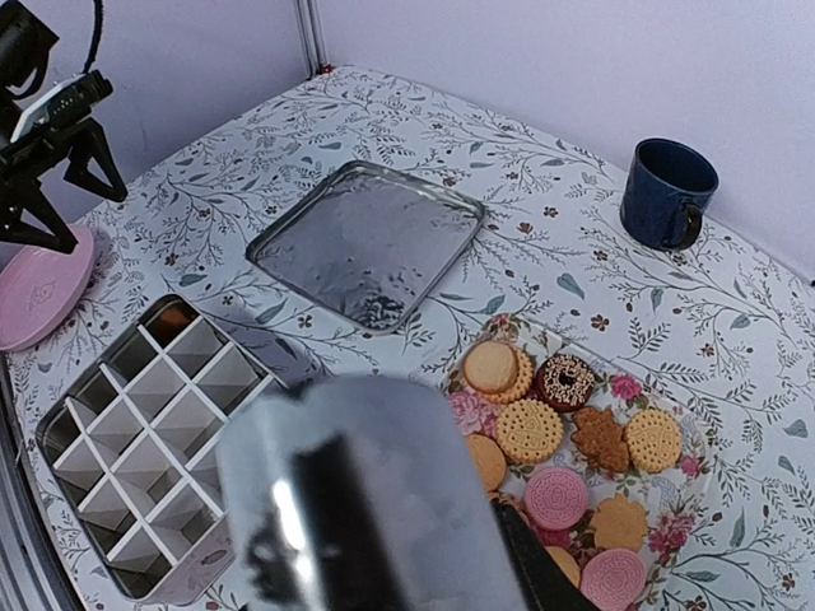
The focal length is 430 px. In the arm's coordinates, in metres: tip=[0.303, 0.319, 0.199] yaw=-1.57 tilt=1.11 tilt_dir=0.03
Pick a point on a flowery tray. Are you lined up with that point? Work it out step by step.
Flowery tray: pixel (671, 493)
Spot straight below the gripper: (433, 568)
Gap right in the image ≈ 0.173 m
Gap up in the image ≈ 0.030 m
Image right, in the arm's axes = (cos(yaw), sin(yaw)) = (cos(-1.57), sin(-1.57)) = (0.001, -1.000)
Image up, in the arm's axes = (-sin(yaw), cos(yaw)) = (1.000, 0.001)
Move = gap right × image right + gap up × image up = 0.173 × (0.001, -1.000) + 0.030 × (1.000, 0.001) = (0.030, -0.173) m
New position = tip + move = (0.303, 0.319) + (0.030, -0.173) = (0.333, 0.146) m
Length of the move = √(0.030² + (-0.173)²) = 0.176 m
Lined up (within 0.02 m)? 0.176 ≥ 0.02, so no
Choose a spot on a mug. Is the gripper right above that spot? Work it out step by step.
Mug: pixel (669, 206)
Spot straight below the gripper: (433, 568)
Gap right in the image ≈ 0.231 m
Gap up in the image ≈ 0.261 m
Image right, in the arm's axes = (cos(yaw), sin(yaw)) = (cos(-1.57), sin(-1.57)) = (0.001, -1.000)
Image up, in the arm's axes = (-sin(yaw), cos(yaw)) = (1.000, 0.001)
Move = gap right × image right + gap up × image up = 0.231 × (0.001, -1.000) + 0.261 × (1.000, 0.001) = (0.261, -0.231) m
New position = tip + move = (0.303, 0.319) + (0.261, -0.231) = (0.564, 0.088) m
Length of the move = √(0.261² + (-0.231)²) = 0.349 m
Lined up (within 0.02 m)? 0.349 ≥ 0.02, so no
